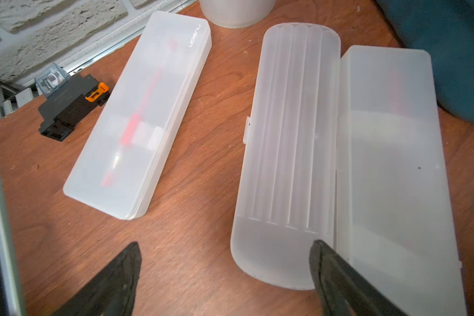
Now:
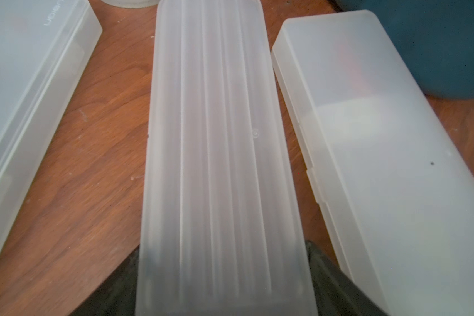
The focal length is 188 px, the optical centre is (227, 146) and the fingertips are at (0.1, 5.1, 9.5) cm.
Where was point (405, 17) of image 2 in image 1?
[448, 59]
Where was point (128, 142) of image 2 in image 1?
[227, 124]
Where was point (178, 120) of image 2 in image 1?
[265, 115]
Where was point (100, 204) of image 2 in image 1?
[211, 158]
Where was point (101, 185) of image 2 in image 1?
[211, 147]
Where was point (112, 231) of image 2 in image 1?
[218, 174]
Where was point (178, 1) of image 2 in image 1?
[278, 33]
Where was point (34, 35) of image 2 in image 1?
[181, 52]
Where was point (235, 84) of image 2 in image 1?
[309, 98]
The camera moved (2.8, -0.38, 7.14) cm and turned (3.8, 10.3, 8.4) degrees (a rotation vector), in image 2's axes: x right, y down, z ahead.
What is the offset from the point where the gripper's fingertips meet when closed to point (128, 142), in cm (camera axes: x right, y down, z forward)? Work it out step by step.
Same point in image 1: (227, 124)
Lens distortion: small
Corrected for the turn = (227, 124) rotated by (-3.8, -10.3, -8.4) degrees = (191, 139)
Parallax in x = 191 − 128 = 63 px
Pixels from centre = 191 − 227 = -36 px
Depth = (focal length × move right − pixels from centre × move ahead) ÷ parallax = (188 × 2.8 − (-36) × 7.14) ÷ 63 = (526.4 − (-257.04)) ÷ 63 = 783.44 ÷ 63 = 12.4 cm
Right of the camera = (x − centre x) × depth ÷ focal length = (128 − 227) × 12.4 ÷ 188 = -6.5 cm
Down from the camera = (y − centre y) × depth ÷ focal length = (142 − 146) × 12.4 ÷ 188 = -0.3 cm
From the fingertips = (right, down, depth) − fingertips = (-6.5, -0.3, 12.4) − (0.1, 5.1, 9.5) = (-6.6, -5.4, 2.9) cm
Between the fingers? no
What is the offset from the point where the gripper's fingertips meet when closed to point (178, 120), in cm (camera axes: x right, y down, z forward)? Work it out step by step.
Same point in image 1: (265, 115)
Lens distortion: small
Corrected for the turn = (265, 115) rotated by (-3.8, -10.3, -8.4) degrees = (227, 125)
Parallax in x = 227 − 178 = 49 px
Pixels from centre = 227 − 227 = 0 px
Depth = (focal length × move right − pixels from centre × move ahead) ÷ parallax = (188 × 2.8 − 0 × 7.14) ÷ 49 = (526.4 − 0) ÷ 49 = 526.4 ÷ 49 = 10.7 cm
Right of the camera ≈ -2.8 cm
Down from the camera ≈ -1.3 cm
From the fingertips = (right, down, depth) − fingertips = (-2.8, -1.3, 10.7) − (0.1, 5.1, 9.5) = (-2.9, -6.4, 1.2) cm
Between the fingers? no
